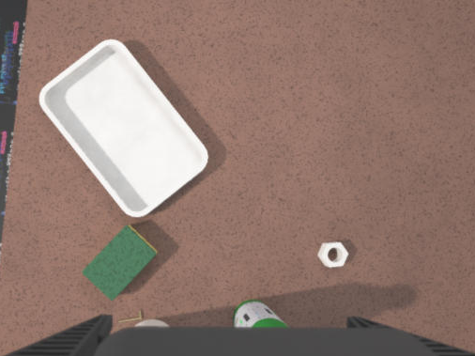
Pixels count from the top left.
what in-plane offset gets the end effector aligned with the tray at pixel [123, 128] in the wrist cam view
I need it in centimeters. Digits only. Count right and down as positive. [-10.5, -10.4]
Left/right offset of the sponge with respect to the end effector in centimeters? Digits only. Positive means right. -10.5
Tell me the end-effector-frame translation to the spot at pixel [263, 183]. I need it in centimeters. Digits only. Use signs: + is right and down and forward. [9.1, -2.7, 40.5]
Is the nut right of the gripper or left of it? right
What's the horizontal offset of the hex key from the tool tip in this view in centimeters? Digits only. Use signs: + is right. -9.2
